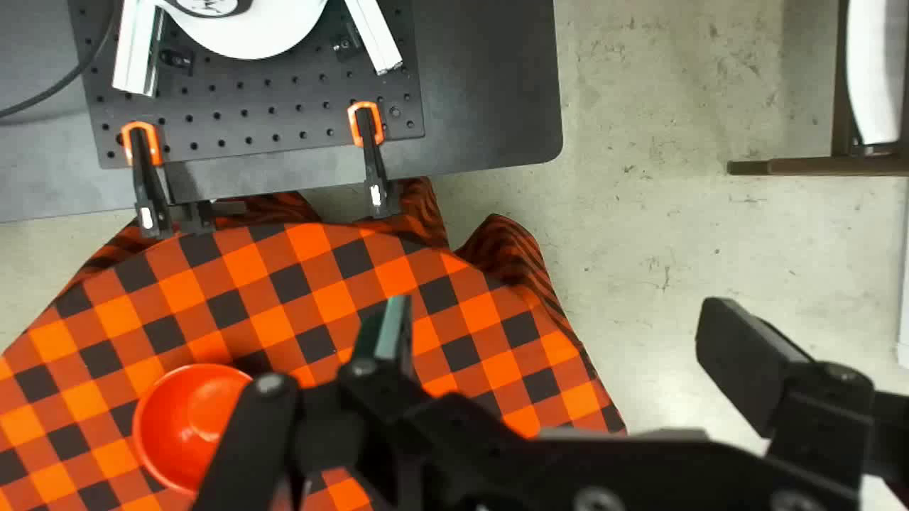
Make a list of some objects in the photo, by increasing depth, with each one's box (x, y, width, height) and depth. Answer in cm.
black orange clamp: [121, 121, 124, 118], 47.7 cm
black orange clamp: [347, 101, 53, 118], 48.9 cm
black perforated metal plate: [70, 0, 355, 168], 49.6 cm
black table: [0, 0, 562, 221], 50.9 cm
orange black checkered tablecloth: [0, 180, 624, 331], 62.6 cm
orange bowl: [133, 363, 118, 132], 63.1 cm
brown wooden chair: [727, 0, 182, 176], 100.5 cm

